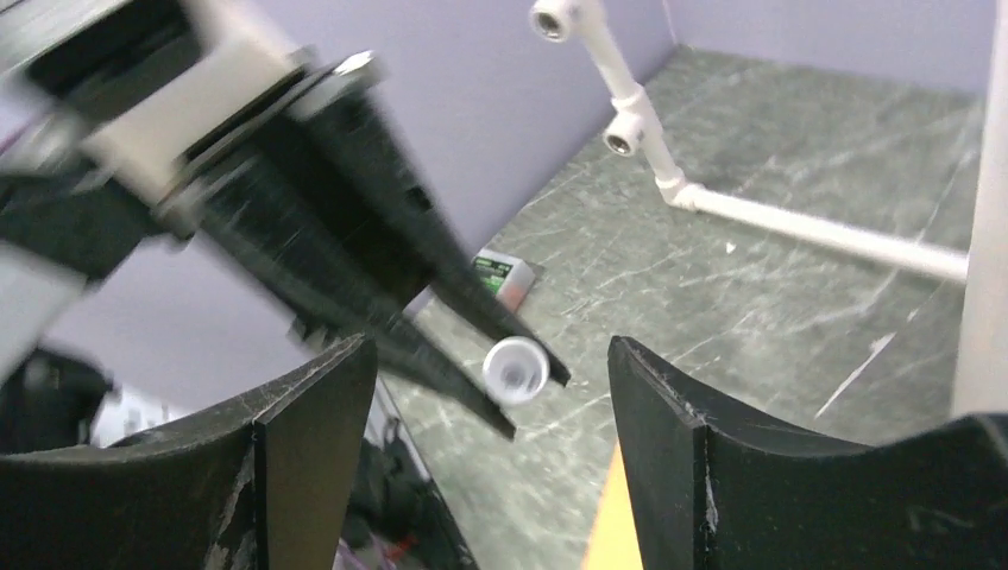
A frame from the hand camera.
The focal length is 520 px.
> What is the distance between the camera and the small white cap at (516,362)?
Options: 12 inches | 6 inches
6 inches
> Quick check: the small white cap at (516,362) wider than 1.8 inches?
Options: Yes | No
No
